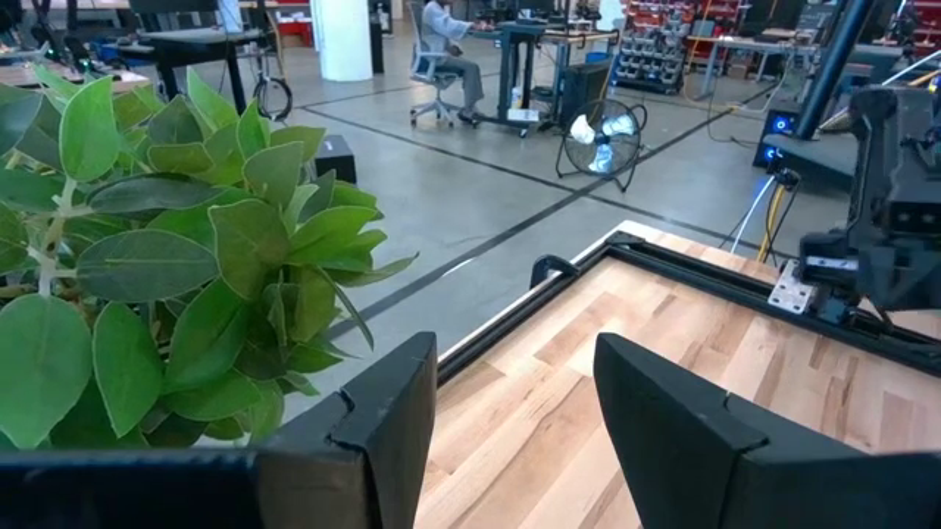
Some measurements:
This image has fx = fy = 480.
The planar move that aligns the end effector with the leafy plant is 0.095 m left and 0.012 m up.
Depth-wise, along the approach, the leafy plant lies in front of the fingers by 0.036 m.
